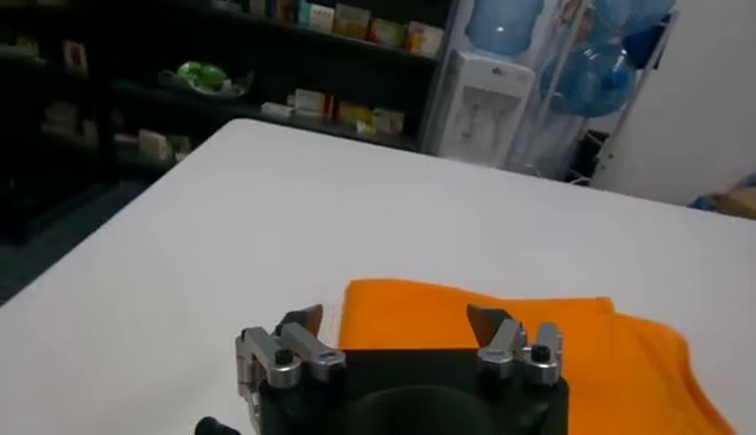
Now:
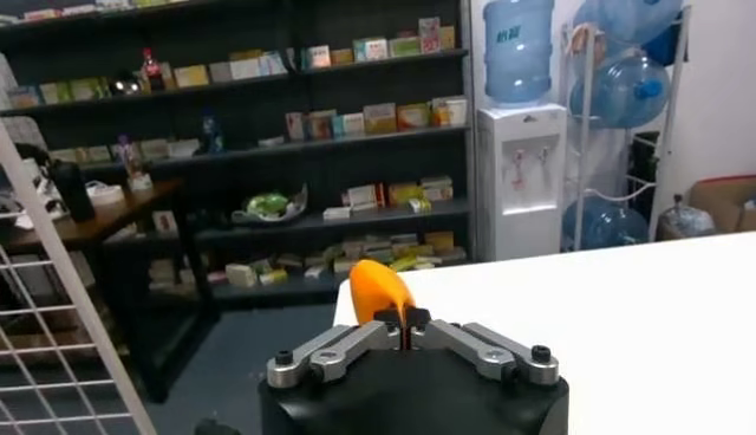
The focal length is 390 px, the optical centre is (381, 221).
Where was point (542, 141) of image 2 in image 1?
[503, 99]
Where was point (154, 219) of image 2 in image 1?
[63, 48]
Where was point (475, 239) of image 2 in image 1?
hidden
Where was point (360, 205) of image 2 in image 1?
[305, 110]
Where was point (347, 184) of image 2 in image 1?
[297, 86]
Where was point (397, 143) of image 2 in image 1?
[362, 59]
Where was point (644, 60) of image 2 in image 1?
[622, 53]
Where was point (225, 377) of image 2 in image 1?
hidden
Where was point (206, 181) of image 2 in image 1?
[139, 27]
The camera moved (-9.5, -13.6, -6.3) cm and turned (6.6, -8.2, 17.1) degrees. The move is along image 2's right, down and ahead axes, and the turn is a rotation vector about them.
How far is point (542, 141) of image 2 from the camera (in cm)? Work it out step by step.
In image 1: (503, 99)
Lens distortion: small
With the camera's turn undone = (503, 99) rotated by (-6.6, 8.2, -17.1) degrees = (525, 103)
Shift in y = 103 − 141 = -38 px
Pixels from centre = 103 − 221 = -118 px
Depth = (focal length × move down − pixels from centre × move ahead) ÷ shift = (390 × (-13.6) − (-118) × (-6.3)) ÷ (-38) = (-5304 − 743.4) ÷ (-38) = -6047.4 ÷ (-38) = 159.1 cm
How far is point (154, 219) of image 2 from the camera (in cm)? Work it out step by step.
In image 1: (63, 48)
Lens distortion: small
With the camera's turn undone = (63, 48) rotated by (-6.6, 8.2, -17.1) degrees = (129, 192)
Shift in y = 192 − 219 = -27 px
Pixels from centre = 192 − 221 = -29 px
Depth = (focal length × move down − pixels from centre × move ahead) ÷ shift = (390 × (-13.6) − (-29) × (-6.3)) ÷ (-27) = (-5304 − 182.7) ÷ (-27) = -5486.7 ÷ (-27) = 203.2 cm
